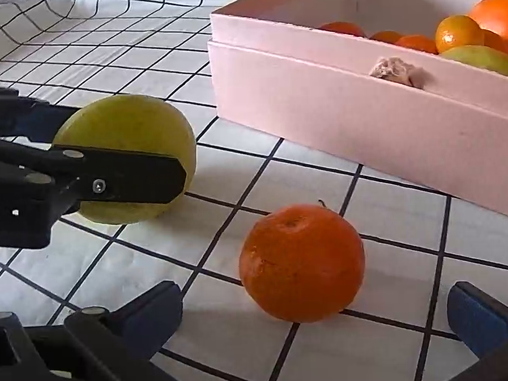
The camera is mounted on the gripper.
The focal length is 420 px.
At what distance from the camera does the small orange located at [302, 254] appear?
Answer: It's 13.1 cm away.
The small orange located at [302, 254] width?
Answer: 4.2 cm
